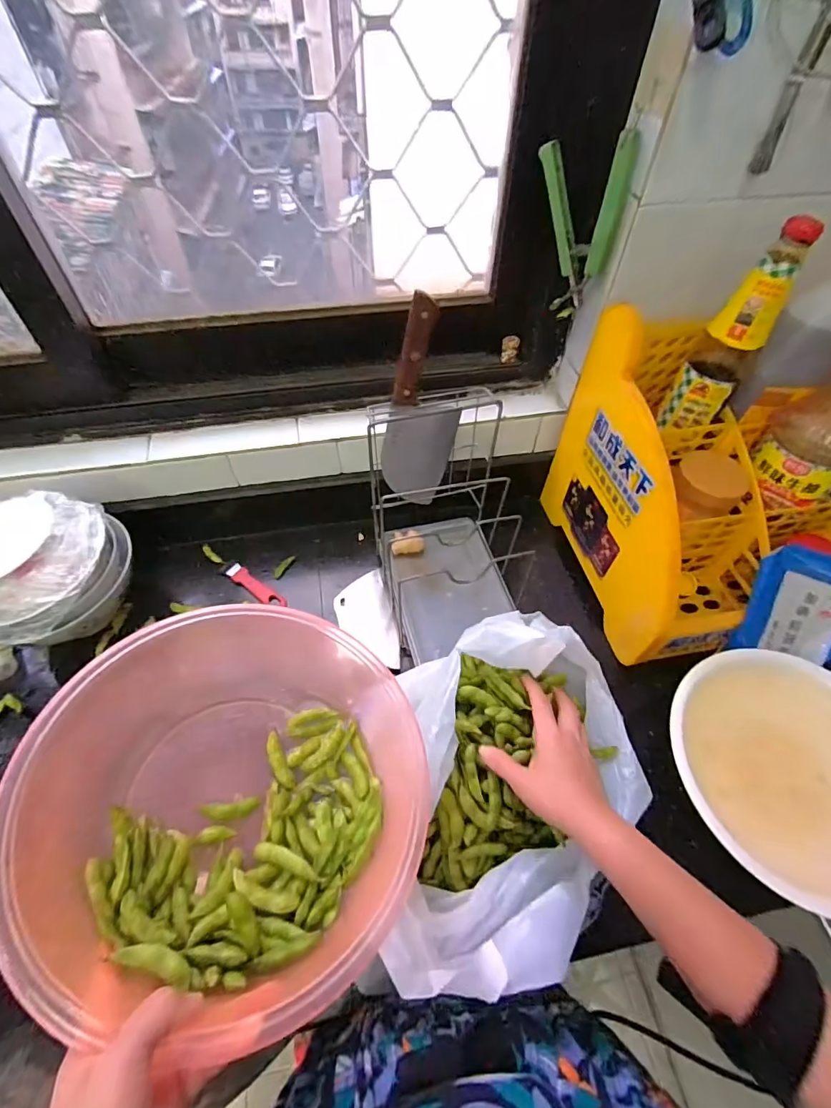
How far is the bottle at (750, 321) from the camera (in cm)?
52.7
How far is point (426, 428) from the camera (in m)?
0.572
